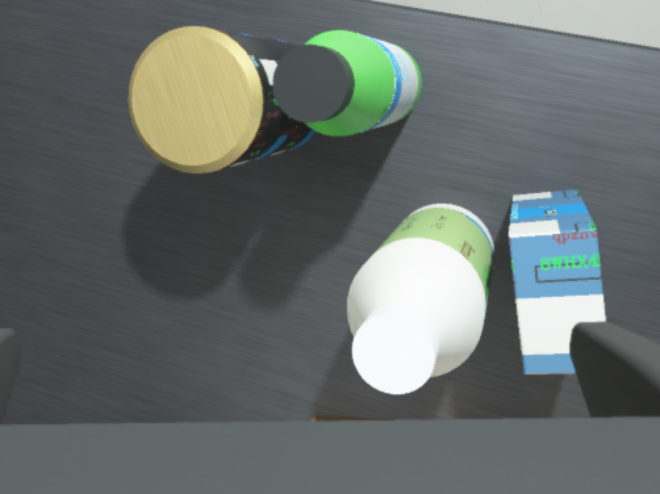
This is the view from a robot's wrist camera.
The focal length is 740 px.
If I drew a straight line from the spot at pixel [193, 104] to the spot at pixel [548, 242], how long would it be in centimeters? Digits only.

16.2

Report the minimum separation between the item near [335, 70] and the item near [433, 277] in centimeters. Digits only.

5.1

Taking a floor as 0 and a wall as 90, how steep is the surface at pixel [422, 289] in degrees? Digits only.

64

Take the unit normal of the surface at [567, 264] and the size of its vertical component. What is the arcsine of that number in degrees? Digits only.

90

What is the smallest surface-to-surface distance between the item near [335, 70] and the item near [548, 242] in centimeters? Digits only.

7.4

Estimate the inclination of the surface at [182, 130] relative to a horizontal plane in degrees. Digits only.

0

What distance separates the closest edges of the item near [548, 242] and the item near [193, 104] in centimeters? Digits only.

11.6

